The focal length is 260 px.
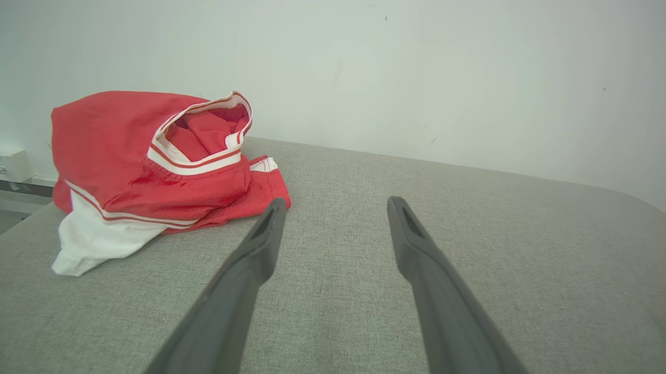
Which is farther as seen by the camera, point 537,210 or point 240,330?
point 537,210

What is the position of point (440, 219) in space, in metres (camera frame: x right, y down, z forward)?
(0.129, 0.026, 0.307)

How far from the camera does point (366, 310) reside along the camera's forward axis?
203 mm

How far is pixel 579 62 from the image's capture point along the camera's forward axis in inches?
21.98

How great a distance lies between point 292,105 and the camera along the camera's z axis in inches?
24.21

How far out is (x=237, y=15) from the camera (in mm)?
523

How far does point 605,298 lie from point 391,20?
0.58 meters

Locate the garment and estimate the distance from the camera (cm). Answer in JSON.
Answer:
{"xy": [150, 166], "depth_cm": 22.0}

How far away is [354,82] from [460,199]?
385mm

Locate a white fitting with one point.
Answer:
(13, 164)

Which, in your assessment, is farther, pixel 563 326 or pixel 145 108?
pixel 145 108

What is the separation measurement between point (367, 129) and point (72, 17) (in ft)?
2.37

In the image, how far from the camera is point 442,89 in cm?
59.4

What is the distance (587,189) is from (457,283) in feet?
2.11

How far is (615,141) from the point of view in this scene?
0.65 metres

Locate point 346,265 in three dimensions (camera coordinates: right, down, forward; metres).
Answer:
(0.011, 0.062, 0.234)

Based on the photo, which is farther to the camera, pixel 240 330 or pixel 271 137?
pixel 271 137

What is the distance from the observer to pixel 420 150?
66.8 cm

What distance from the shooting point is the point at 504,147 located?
662 mm
